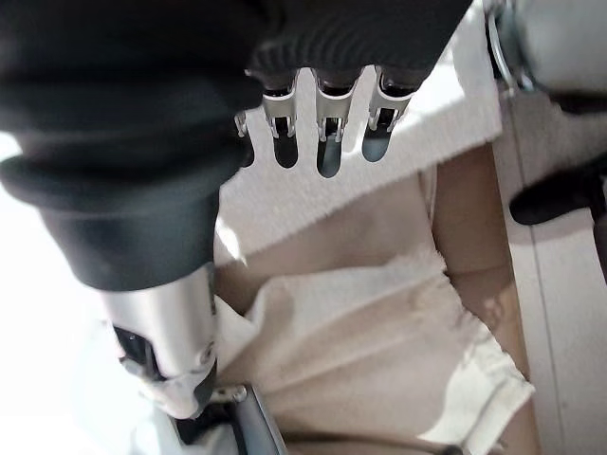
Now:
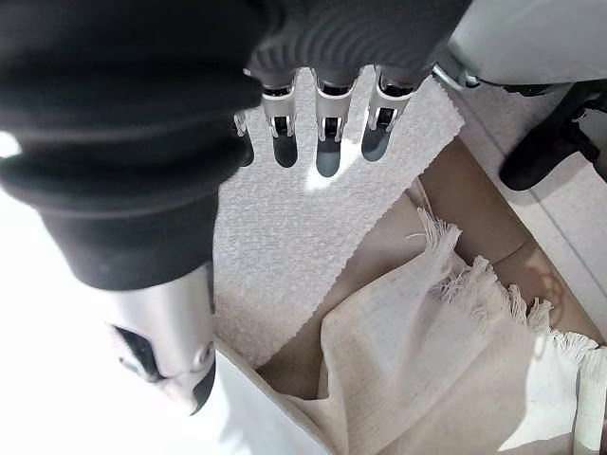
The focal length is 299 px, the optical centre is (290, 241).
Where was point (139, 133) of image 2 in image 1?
on the gripper
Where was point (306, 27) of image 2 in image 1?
on the gripper
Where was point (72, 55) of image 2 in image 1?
on the gripper
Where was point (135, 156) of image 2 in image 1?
on the gripper
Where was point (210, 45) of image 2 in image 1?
on the gripper
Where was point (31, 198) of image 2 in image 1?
on the gripper
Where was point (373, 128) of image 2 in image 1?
on the gripper
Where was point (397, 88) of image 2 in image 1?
on the gripper
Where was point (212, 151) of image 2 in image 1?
on the gripper
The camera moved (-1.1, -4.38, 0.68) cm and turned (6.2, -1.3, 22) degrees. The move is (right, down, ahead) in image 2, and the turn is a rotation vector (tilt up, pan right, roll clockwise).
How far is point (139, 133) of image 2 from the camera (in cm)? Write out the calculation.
Match in image 1: it moves with the camera, so can't triangulate
Depth by eye ~ 6.2 cm
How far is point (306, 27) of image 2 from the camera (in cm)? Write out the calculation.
Match in image 1: it moves with the camera, so can't triangulate
Depth by eye ~ 6.8 cm
